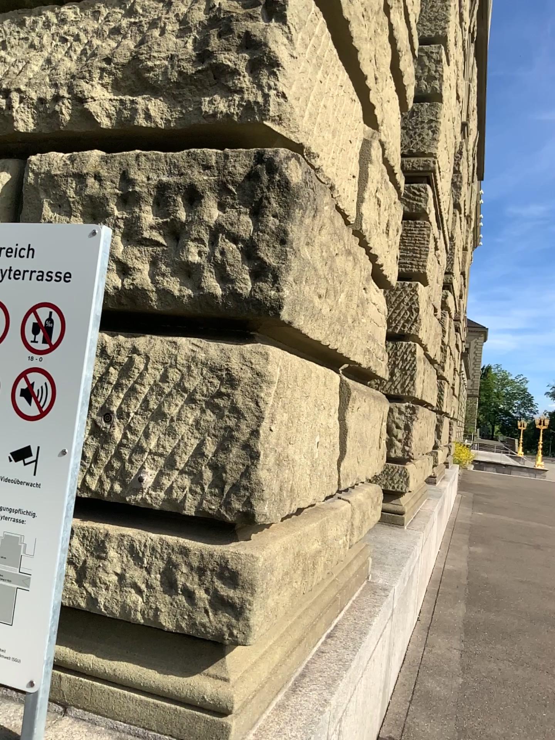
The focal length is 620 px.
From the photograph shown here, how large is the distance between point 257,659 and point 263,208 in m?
1.24

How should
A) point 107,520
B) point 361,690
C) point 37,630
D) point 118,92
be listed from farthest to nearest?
point 361,690, point 118,92, point 107,520, point 37,630

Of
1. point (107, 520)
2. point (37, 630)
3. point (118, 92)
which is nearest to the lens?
point (37, 630)

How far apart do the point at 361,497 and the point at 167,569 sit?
4.64 ft

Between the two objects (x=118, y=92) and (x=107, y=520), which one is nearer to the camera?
(x=107, y=520)

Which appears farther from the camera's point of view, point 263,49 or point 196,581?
point 263,49

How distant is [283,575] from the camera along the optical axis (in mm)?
1830

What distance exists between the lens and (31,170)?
1.82m

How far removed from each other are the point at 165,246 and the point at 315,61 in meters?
0.77

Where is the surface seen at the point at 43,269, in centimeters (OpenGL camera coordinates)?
(-59, 23, -155)

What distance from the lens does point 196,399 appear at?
1.55 metres

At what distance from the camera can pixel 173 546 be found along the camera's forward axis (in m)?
1.48

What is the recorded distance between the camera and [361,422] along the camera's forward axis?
2.80 metres

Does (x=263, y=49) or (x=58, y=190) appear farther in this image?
(x=58, y=190)

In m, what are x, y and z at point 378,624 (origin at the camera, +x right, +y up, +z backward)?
(0.42, -1.08, -2.54)

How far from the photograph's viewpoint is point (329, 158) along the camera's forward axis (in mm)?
2027

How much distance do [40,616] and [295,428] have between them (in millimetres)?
802

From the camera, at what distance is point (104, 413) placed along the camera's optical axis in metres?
1.62

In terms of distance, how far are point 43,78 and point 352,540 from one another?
207cm

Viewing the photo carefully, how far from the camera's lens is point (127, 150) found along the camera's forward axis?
1.78m

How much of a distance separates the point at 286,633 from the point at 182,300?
1.10 metres

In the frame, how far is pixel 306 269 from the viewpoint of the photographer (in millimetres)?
1729

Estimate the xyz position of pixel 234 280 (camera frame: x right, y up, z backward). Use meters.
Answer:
(-0.11, 0.21, -1.55)
